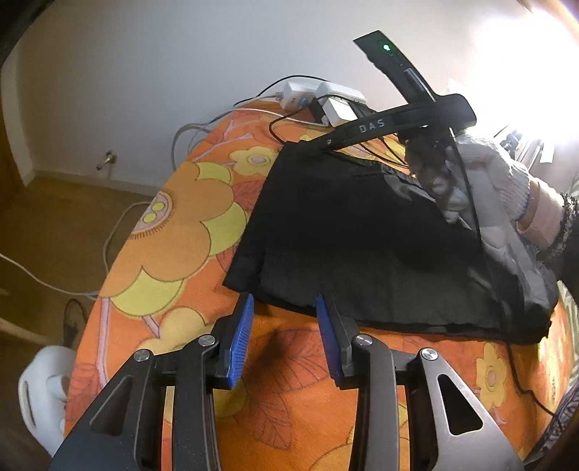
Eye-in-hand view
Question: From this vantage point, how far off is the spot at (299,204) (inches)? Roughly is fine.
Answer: 7 in

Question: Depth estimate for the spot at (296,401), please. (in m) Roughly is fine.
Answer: 0.09 m

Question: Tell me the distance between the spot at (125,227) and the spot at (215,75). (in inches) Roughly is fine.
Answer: 19 in

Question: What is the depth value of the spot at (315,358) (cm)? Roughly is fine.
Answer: 11 cm

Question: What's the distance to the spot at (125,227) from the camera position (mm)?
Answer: 522 mm

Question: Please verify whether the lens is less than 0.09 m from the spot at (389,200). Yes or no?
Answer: no

